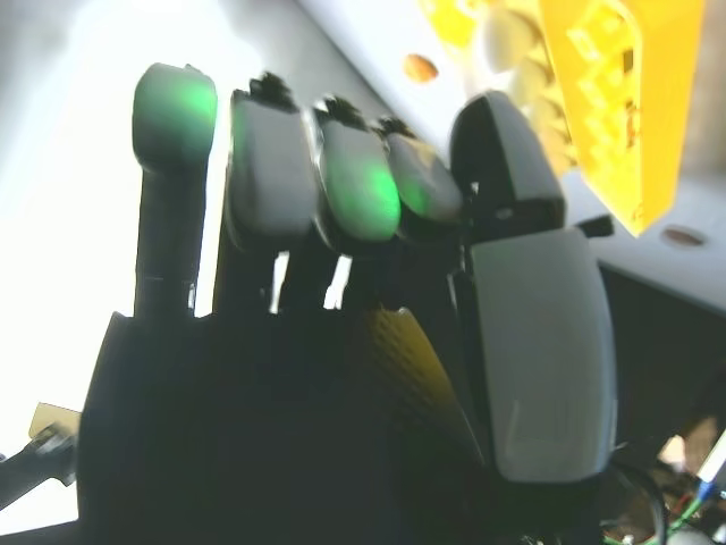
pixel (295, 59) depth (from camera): 480 mm
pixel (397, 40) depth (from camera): 399 mm
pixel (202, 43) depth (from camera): 424 mm
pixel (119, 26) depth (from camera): 388 mm
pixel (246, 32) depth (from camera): 442 mm
